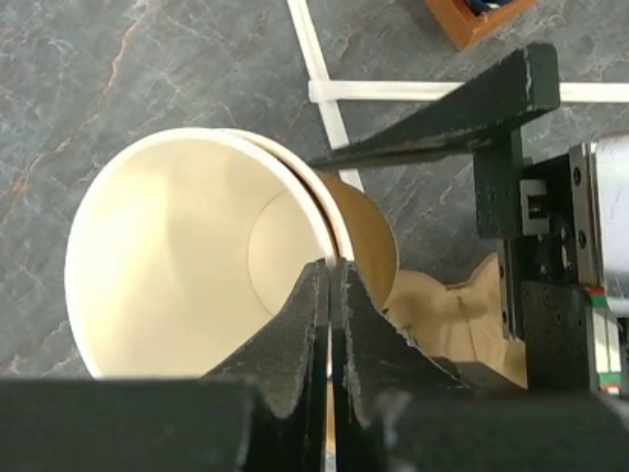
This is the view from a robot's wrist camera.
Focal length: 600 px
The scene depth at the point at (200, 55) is 40 cm.
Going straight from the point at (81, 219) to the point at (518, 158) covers 16 cm.
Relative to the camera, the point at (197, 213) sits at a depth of 19 cm.
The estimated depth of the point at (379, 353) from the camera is 9 cm.
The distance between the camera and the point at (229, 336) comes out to 19 cm.
